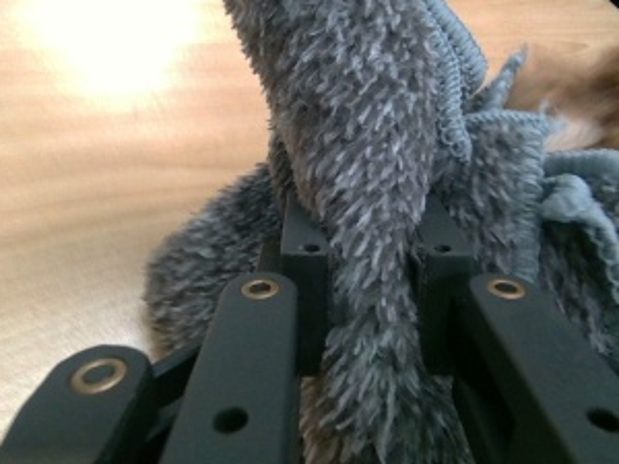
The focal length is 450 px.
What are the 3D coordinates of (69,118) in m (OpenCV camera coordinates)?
(-0.091, -0.043, 0.173)

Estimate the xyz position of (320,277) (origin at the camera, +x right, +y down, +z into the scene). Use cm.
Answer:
(0.2, 0.8, 8.3)

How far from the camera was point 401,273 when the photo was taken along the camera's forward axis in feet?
0.286

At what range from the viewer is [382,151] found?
0.296ft

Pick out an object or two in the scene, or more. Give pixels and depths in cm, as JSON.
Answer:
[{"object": "cloth", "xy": [378, 217], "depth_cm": 8.8}]

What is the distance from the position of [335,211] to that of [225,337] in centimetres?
3.6

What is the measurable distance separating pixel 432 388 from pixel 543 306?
25 millimetres

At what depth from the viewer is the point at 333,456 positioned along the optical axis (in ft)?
0.262

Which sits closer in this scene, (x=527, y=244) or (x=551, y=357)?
(x=551, y=357)

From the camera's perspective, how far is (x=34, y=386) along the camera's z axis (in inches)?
4.81

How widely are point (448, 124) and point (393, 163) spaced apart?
26mm

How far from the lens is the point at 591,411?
0.166ft

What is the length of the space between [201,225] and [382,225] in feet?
0.206

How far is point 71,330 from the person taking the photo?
0.132m

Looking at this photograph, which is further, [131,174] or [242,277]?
[131,174]

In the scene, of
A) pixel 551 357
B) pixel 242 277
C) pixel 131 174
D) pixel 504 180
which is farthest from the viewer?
pixel 131 174

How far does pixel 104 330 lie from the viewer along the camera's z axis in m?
0.135

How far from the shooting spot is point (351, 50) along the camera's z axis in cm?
9.3
